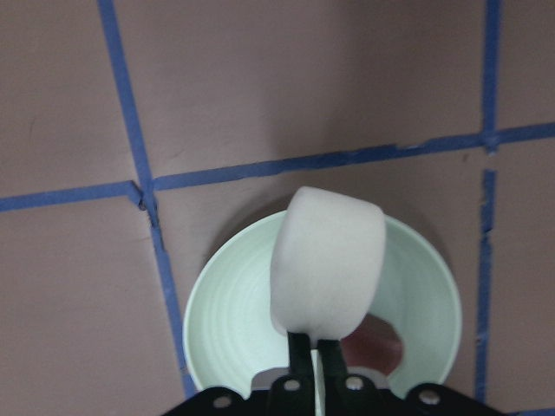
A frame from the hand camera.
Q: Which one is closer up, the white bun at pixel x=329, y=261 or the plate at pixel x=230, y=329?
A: The white bun
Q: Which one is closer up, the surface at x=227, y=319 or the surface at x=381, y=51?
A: The surface at x=381, y=51
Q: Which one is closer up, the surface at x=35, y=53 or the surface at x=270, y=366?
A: The surface at x=35, y=53
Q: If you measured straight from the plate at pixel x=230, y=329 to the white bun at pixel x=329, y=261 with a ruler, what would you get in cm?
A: 18.2cm
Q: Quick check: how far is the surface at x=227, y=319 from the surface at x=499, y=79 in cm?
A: 25.8cm
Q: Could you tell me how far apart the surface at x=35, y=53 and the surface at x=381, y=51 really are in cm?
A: 23.2cm
